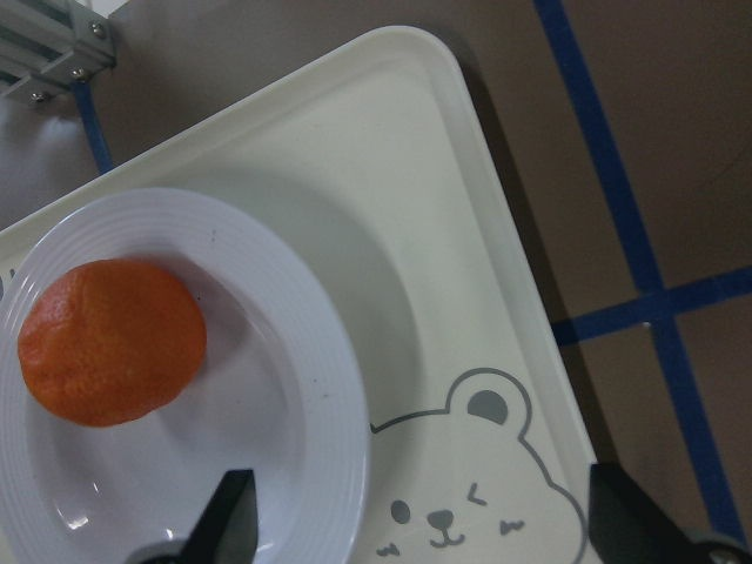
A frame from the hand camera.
Q: How far away from the fingertips is the orange?
A: Close to 13.3 cm.
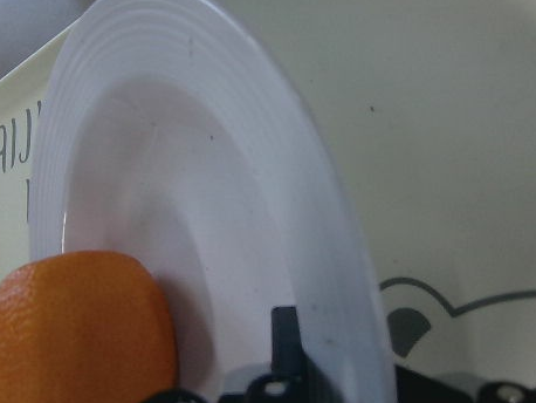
Q: How far away from the fingertips is the orange?
A: Close to 8.2 cm.
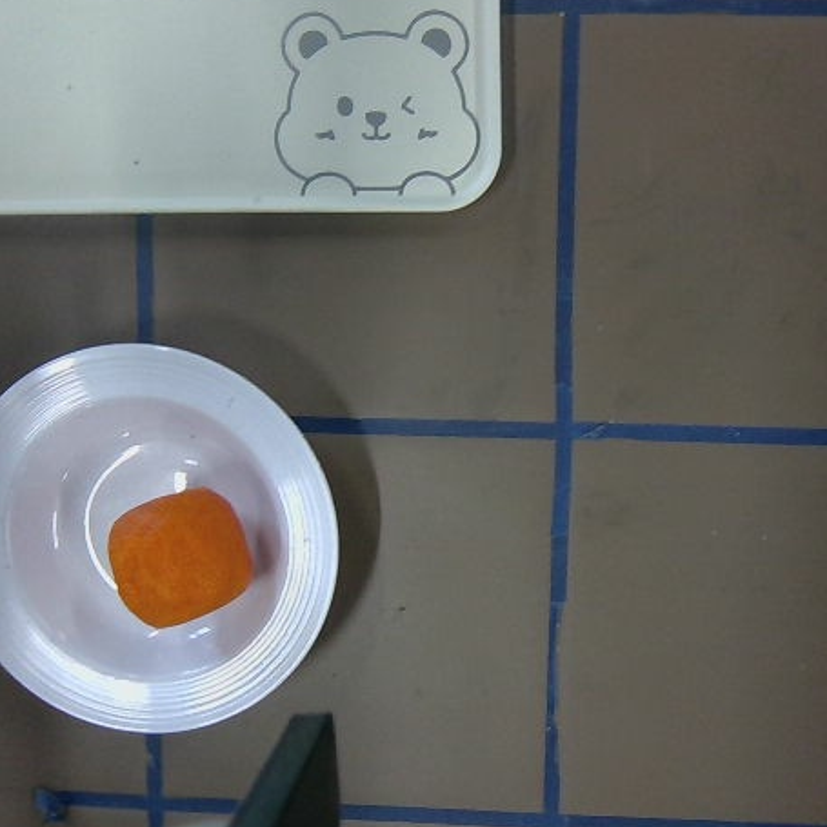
Q: How far away from the fingertips is the orange?
A: Close to 33.7 cm.
